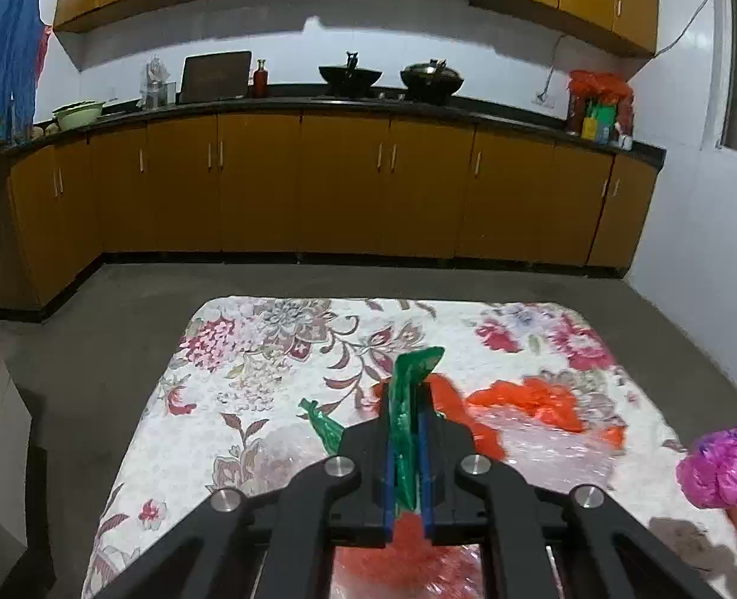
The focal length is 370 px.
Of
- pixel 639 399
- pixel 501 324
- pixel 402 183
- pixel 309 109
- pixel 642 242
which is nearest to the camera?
pixel 639 399

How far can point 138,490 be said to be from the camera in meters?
0.225

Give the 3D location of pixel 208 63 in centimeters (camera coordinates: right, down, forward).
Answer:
(-94.5, -133.2, 162.4)

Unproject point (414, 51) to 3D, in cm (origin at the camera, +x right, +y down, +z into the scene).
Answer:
(22.3, -139.8, 170.7)

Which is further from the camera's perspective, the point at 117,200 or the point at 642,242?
the point at 642,242

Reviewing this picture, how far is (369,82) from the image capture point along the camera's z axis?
1.544 m

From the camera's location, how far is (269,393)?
0.343 metres

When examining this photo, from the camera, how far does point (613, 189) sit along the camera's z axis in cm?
157.2

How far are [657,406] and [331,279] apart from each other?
1.445 metres

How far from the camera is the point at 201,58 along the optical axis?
5.273ft

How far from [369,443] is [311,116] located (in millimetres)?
1552

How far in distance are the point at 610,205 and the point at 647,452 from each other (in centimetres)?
182.2

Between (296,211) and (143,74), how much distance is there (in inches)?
50.06

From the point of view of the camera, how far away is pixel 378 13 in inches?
62.44

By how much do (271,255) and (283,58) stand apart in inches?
44.27

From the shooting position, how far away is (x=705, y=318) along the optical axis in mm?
1230

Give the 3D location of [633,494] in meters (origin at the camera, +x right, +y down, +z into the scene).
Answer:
(0.233, 0.177, 0.230)

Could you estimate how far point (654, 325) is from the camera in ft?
4.736

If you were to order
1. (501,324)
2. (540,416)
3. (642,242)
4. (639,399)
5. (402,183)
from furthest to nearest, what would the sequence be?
(642,242) > (402,183) > (501,324) > (639,399) > (540,416)

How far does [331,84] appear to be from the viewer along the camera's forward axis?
155.8 cm

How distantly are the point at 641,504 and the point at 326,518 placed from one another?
0.322 metres

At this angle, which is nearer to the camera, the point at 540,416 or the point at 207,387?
the point at 540,416

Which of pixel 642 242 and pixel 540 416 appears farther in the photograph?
pixel 642 242
